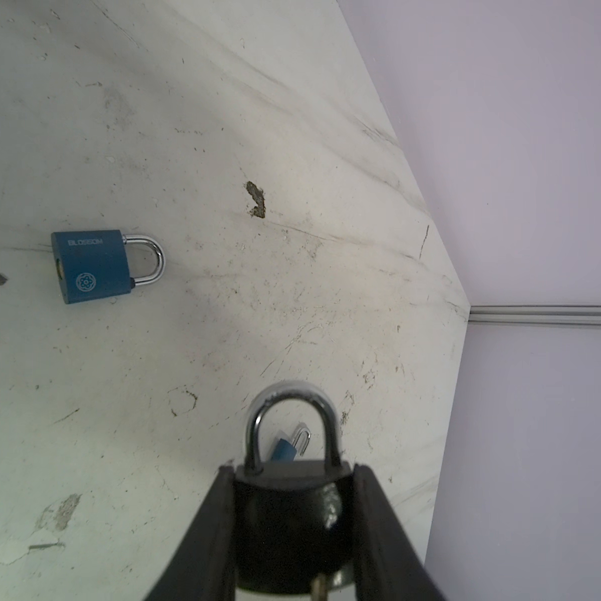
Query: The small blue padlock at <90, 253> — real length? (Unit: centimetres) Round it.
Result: 6 cm
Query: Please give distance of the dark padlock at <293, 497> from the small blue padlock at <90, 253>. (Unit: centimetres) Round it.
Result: 17 cm
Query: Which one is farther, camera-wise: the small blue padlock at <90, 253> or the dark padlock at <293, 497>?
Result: the small blue padlock
